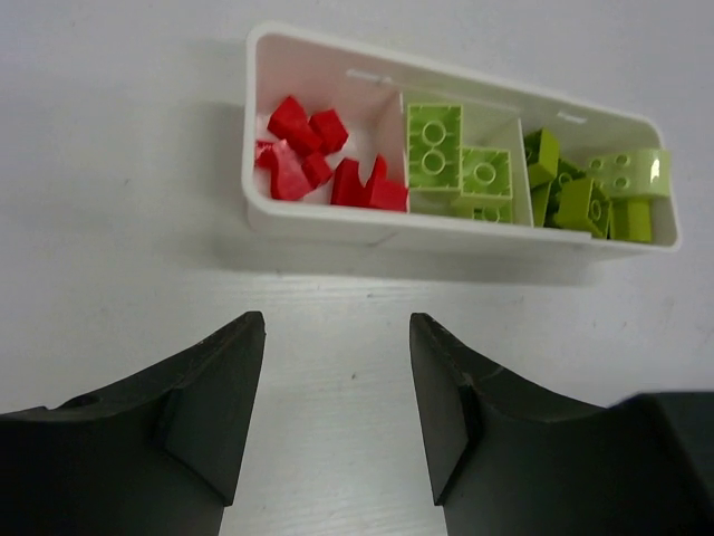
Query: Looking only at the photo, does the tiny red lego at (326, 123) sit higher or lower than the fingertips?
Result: In the photo, the tiny red lego at (326, 123) appears higher than the fingertips.
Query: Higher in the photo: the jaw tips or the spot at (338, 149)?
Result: The spot at (338, 149) is higher in the photo.
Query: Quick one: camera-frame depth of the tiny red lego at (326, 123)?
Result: Estimated at 255 mm.
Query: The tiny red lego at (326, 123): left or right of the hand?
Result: Looks like left.
